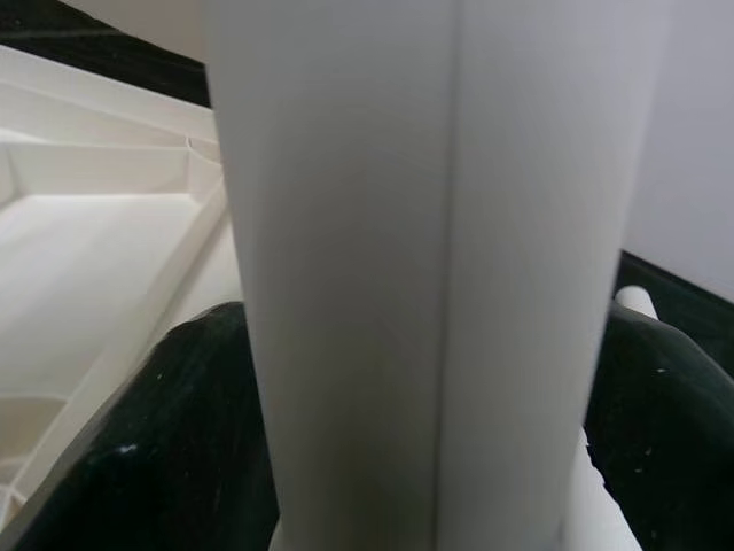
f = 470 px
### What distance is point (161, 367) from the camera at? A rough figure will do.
around 6 cm

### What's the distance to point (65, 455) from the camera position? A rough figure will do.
around 6 cm

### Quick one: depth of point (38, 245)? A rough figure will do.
around 24 cm

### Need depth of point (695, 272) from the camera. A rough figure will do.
around 42 cm

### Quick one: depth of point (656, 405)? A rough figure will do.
around 6 cm

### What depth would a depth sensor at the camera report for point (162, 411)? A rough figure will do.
around 6 cm

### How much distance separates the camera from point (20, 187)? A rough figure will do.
around 27 cm

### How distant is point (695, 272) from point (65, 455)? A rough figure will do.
around 49 cm

